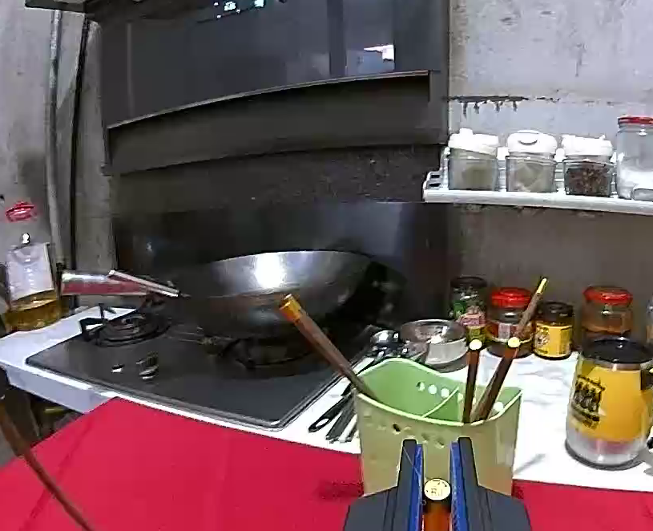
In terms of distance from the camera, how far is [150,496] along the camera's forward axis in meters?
0.486

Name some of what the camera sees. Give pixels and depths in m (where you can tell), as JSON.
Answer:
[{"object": "counter", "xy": [587, 478], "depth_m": 0.444}, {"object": "green holder", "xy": [397, 437]}, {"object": "yellow mug", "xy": [612, 403], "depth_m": 0.435}]

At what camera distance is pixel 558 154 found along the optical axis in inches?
27.89

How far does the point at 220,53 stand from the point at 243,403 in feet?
2.395

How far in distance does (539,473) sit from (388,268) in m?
0.547

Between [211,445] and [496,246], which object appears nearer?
[211,445]

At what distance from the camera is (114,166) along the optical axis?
1.242 meters

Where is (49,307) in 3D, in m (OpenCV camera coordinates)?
(-0.823, 0.090, 1.285)

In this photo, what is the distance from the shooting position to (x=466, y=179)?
770mm

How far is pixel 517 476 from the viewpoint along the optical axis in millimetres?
473

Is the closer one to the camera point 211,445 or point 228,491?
point 228,491

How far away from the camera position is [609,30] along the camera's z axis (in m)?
0.690

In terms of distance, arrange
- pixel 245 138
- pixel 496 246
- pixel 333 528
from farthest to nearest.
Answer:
pixel 245 138 > pixel 496 246 > pixel 333 528

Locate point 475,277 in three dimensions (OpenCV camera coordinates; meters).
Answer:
(0.272, 0.021, 0.878)

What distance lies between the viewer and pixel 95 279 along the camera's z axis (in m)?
0.695

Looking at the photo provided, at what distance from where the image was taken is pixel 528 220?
0.823 metres

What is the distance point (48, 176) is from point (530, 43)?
4.231 feet

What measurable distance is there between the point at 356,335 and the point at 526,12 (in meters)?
0.686
